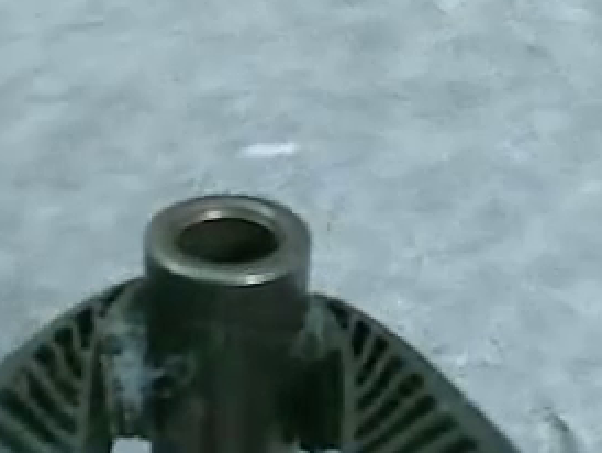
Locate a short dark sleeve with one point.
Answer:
(225, 260)

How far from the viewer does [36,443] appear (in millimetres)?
98

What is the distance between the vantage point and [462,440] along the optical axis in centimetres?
10.0

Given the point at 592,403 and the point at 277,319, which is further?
the point at 592,403

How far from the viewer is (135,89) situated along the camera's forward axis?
0.737 feet

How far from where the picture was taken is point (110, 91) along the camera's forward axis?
0.225 meters

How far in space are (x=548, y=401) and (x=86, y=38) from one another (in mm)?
129

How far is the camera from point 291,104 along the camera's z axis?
0.724ft

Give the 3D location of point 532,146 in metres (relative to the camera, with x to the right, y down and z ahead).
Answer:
(0.050, -0.017, 0.215)

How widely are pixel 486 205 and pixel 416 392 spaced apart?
11.0 cm

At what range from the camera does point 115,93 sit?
225 millimetres

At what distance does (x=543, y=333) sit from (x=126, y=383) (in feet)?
0.373

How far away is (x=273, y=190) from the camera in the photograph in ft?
0.707

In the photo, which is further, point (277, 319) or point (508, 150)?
point (508, 150)

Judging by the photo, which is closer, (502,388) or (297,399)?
(297,399)

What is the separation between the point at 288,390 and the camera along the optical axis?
0.116 meters

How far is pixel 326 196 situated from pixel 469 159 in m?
0.032

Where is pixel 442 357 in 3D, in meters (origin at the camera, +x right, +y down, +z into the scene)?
(0.029, 0.026, 0.204)
